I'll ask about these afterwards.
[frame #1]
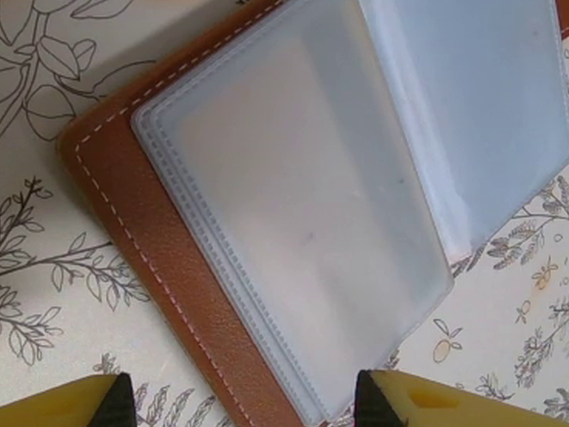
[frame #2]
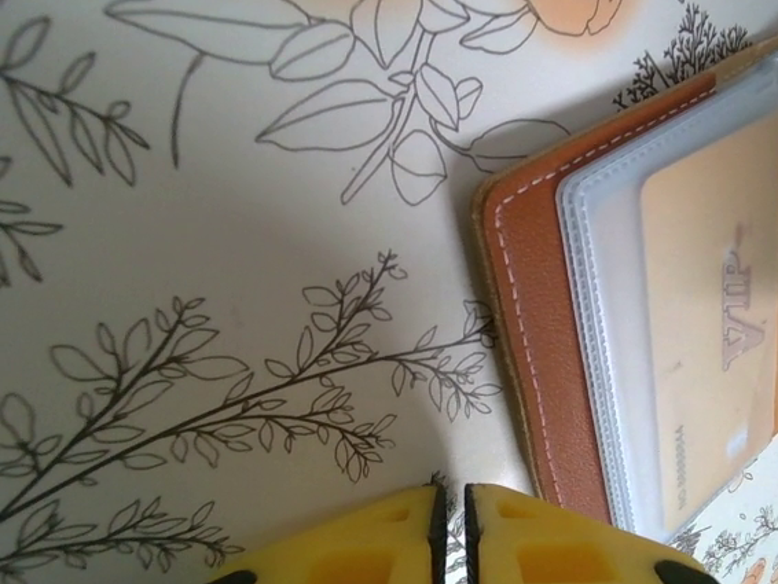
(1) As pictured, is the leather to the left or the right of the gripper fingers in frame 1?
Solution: left
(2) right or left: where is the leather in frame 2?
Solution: right
